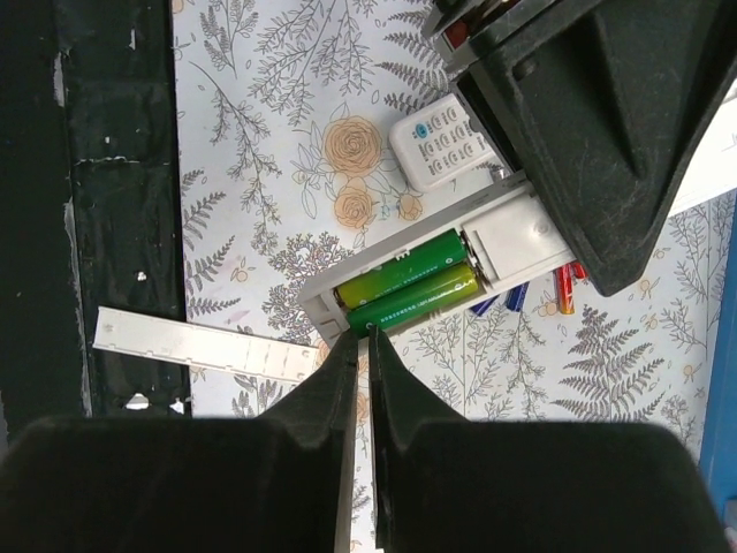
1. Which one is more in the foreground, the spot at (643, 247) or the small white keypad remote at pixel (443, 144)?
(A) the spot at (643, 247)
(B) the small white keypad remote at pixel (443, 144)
A
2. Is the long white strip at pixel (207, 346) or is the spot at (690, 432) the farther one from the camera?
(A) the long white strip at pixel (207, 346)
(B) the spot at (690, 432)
B
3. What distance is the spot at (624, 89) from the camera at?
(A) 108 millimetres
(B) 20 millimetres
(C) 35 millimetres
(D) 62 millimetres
A
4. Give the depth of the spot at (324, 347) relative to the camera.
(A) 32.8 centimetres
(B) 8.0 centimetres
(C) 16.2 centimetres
A
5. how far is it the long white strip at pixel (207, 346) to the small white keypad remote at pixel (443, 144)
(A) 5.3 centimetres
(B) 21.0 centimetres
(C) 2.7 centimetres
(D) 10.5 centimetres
B
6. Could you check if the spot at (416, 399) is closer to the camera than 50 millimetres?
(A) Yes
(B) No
B
